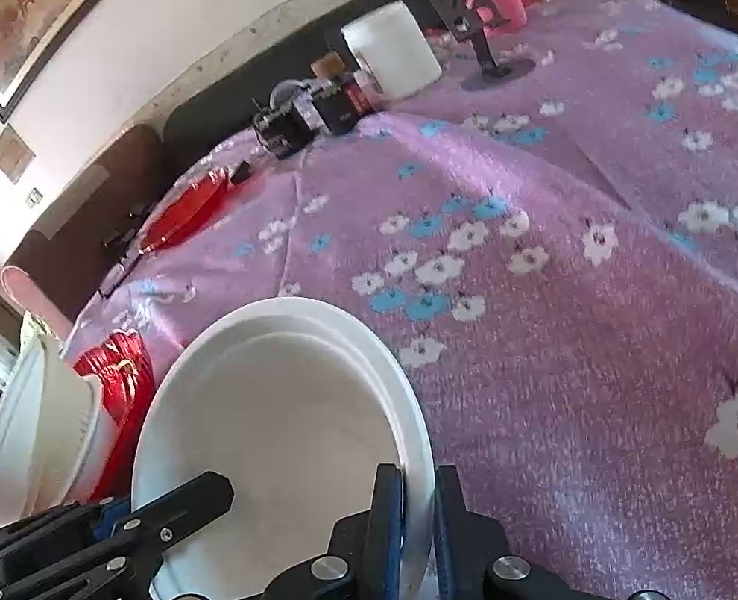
1. Which is closer: point [732, 126], point [714, 532]?
point [714, 532]
2. Any idea how far point [548, 272] is from point [217, 86] (metres)?
1.859
3. Is it point [511, 54] or point [217, 86] that's farther from the camera?
point [217, 86]
4. Say whether point [548, 272] sits closer to the lens than point [398, 487] does.
No
